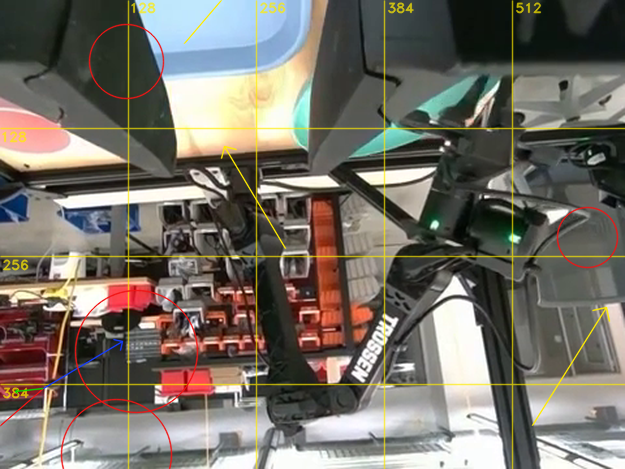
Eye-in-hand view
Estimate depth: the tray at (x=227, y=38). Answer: 0.42m
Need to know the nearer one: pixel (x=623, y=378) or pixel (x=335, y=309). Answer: Pixel (x=335, y=309)
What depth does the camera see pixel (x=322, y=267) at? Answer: 2.42m
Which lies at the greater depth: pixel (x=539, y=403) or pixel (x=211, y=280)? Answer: Pixel (x=539, y=403)
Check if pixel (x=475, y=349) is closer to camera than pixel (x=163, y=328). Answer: No
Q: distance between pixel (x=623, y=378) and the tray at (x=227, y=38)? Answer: 5.52m
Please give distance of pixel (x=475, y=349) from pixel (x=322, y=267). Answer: 3.10m
